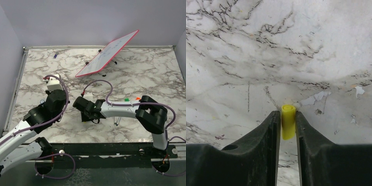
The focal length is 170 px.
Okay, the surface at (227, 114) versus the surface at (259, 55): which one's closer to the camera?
the surface at (259, 55)

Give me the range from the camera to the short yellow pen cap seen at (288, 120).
14.6 centimetres

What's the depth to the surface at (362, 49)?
11.3 centimetres

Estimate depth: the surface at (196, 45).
15.5 centimetres

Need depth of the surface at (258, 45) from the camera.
13.7 centimetres

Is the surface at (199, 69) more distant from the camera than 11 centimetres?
yes

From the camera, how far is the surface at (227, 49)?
14.7 centimetres

